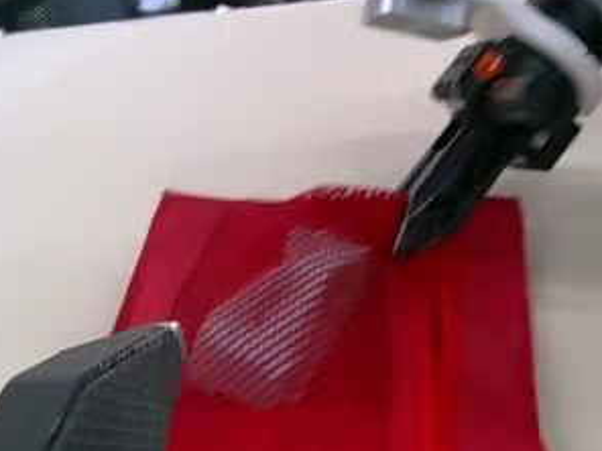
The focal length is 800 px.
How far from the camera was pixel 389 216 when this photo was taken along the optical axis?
1.180 feet

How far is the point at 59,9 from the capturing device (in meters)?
1.05

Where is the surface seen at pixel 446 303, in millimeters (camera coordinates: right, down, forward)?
(59, 32, 320)

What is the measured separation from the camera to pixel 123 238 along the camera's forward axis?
1.371 feet

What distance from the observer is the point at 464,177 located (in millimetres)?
338

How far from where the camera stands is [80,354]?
0.09 m

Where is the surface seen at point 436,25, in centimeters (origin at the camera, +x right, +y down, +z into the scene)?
(5.5, -8.0, 32.2)

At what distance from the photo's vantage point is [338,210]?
1.208 ft

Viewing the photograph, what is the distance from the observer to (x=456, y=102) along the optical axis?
34.5 centimetres

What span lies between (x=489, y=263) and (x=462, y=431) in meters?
0.10

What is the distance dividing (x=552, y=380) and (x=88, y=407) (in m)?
0.24

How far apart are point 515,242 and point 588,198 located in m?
0.05

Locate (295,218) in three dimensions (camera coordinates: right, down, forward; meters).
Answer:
(-0.002, -0.003, 0.369)

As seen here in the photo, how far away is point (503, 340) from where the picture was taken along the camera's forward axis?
30.2 centimetres

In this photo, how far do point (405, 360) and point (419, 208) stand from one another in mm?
74

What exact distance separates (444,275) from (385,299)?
1.10 inches

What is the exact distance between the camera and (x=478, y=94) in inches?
13.01

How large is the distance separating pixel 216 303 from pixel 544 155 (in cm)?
15.4
